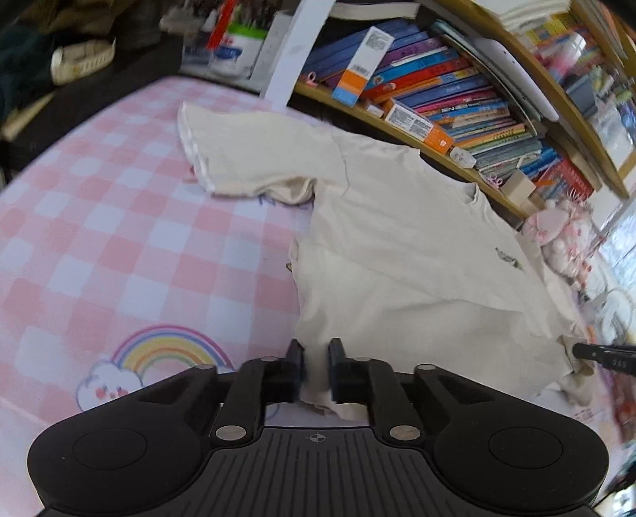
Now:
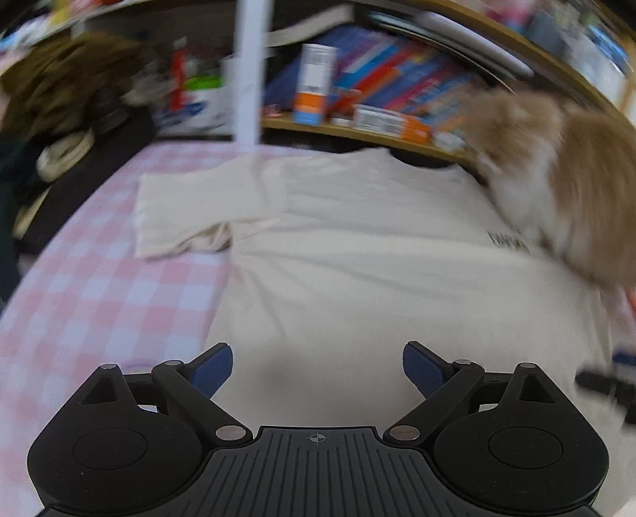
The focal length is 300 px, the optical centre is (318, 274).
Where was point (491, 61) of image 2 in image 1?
[526, 98]
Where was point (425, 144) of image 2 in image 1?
[443, 153]
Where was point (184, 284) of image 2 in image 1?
[227, 236]
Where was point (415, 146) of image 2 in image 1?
[435, 153]
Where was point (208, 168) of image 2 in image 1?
[239, 116]
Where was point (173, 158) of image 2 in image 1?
[199, 96]
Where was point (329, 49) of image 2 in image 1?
[391, 39]
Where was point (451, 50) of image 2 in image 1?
[494, 77]
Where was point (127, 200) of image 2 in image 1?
[148, 126]
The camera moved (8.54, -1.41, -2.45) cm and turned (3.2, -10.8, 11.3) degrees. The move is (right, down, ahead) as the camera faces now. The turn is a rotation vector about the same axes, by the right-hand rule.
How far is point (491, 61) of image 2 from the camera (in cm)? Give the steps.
Match in image 1: (526, 98)
Lens distortion: too large to triangulate
Depth ≈ 35.9 cm
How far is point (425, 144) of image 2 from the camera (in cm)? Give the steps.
Match in image 1: (443, 153)
Lens distortion: too large to triangulate
Depth ≈ 49.5 cm
